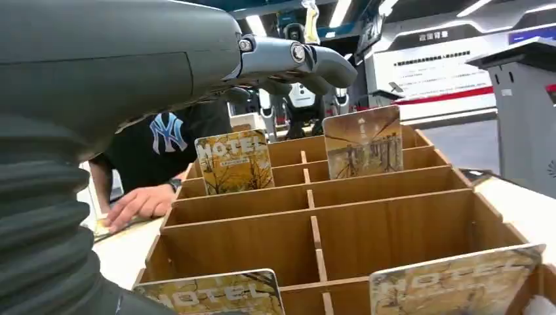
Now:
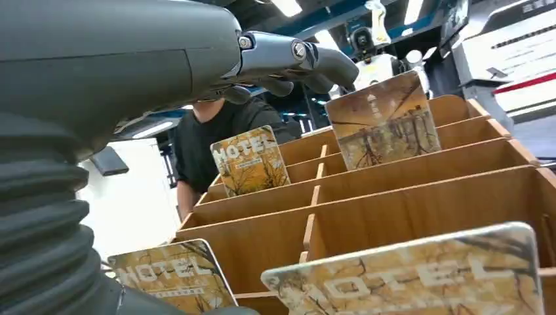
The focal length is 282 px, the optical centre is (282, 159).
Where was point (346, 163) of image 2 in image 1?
[330, 171]
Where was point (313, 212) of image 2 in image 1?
[314, 215]
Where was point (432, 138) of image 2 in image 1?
[399, 158]
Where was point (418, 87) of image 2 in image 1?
[396, 119]
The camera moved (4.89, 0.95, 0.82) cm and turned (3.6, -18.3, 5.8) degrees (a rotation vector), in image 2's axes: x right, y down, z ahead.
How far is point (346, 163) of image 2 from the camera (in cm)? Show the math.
Same point in image 1: (330, 171)
Lens distortion: small
Corrected for the turn = (330, 171) rotated by (-3.6, 18.3, -5.8) degrees = (434, 181)
Disparity in x = 434 − 346 = 88 px
Pixels from centre = 434 − 282 = 152 px
Depth = (focal length × move right − pixels from centre × move ahead) ÷ disparity = (282 × 4.89 − 152 × 0.82) ÷ 88 = (1378.98 − 124.64) ÷ 88 = 1254.34 ÷ 88 = 14.3 cm
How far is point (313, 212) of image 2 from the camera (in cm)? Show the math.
Same point in image 1: (314, 215)
Lens distortion: small
Corrected for the turn = (314, 215) rotated by (-3.6, 18.3, -5.8) degrees = (421, 231)
Disparity in x = 421 − 313 = 108 px
Pixels from centre = 421 − 282 = 139 px
Depth = (focal length × move right − pixels from centre × move ahead) ÷ disparity = (282 × 4.89 − 139 × 0.82) ÷ 108 = (1378.98 − 113.98) ÷ 108 = 1265 ÷ 108 = 11.7 cm
